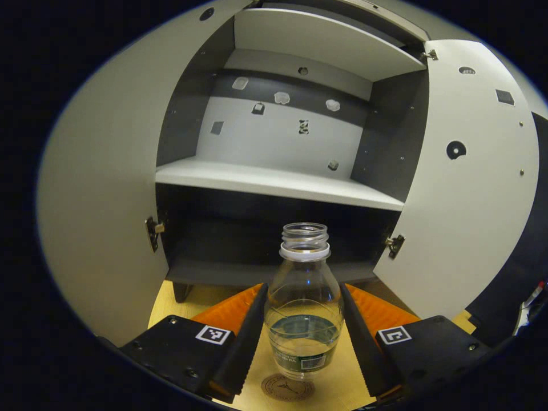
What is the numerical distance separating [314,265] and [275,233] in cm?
33.7

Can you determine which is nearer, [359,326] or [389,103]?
[359,326]

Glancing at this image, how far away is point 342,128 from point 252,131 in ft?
0.843

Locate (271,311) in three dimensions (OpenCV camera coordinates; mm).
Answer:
(-5, 89, 115)

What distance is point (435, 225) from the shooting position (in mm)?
206

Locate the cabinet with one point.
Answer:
[282,182]

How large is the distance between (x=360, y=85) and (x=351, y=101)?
0.082m

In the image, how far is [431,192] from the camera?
0.732 feet

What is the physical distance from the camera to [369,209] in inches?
15.35

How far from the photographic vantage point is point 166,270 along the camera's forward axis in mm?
258

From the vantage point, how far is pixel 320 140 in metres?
0.473

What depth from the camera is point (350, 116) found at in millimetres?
449

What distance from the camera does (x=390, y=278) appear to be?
274 mm

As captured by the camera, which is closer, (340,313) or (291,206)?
(340,313)

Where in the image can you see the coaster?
(287, 387)

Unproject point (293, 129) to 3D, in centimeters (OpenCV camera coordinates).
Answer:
(4.7, -23.5, 45.8)

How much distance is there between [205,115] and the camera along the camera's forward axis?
0.424m

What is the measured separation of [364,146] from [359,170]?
83 mm

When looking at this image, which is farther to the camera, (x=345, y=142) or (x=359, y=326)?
(x=345, y=142)

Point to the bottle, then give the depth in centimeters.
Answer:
(304,302), 10.5 centimeters

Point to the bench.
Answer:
(339, 382)
